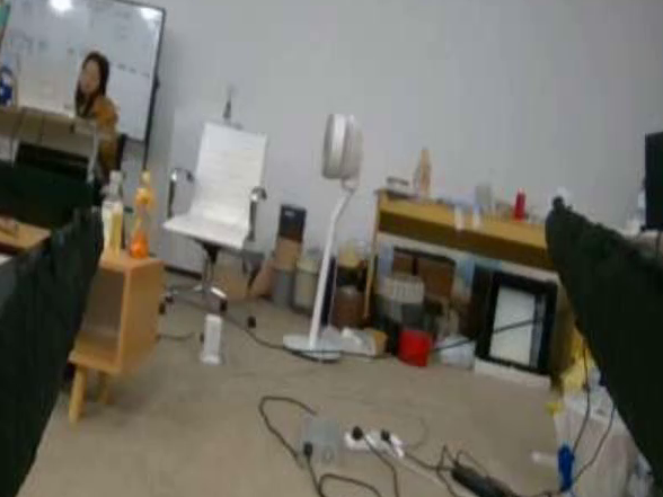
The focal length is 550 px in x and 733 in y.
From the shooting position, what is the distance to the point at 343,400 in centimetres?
238.6

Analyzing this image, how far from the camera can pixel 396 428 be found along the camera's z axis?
2.215 m

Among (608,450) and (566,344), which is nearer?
(608,450)

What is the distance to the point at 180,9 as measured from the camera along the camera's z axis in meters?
4.505

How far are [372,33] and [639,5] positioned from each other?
210.4cm

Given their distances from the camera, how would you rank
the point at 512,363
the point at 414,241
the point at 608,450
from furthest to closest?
the point at 414,241 → the point at 512,363 → the point at 608,450

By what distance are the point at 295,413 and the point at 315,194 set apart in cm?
252.8

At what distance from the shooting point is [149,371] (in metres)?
2.165

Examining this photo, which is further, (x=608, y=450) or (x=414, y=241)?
(x=414, y=241)

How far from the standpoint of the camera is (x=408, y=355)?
3.282 meters

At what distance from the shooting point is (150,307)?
5.755 feet

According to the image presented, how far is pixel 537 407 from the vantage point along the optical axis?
3013 mm

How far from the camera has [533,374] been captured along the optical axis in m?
3.488

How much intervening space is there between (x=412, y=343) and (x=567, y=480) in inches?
56.34

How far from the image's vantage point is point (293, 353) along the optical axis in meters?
2.919

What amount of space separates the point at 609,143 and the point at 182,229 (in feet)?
11.235

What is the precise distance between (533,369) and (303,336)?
58.31 inches

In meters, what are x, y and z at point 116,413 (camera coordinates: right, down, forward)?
(-0.698, 0.401, 1.743)

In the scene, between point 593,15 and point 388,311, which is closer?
point 388,311

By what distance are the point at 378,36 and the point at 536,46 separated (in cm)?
125.9

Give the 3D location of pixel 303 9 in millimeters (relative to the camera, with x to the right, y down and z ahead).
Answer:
(-226, -1496, 4497)

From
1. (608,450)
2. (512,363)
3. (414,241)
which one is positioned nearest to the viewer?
(608,450)

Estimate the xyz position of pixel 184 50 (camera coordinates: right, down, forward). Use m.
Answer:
(-1.240, -1.270, 4.521)
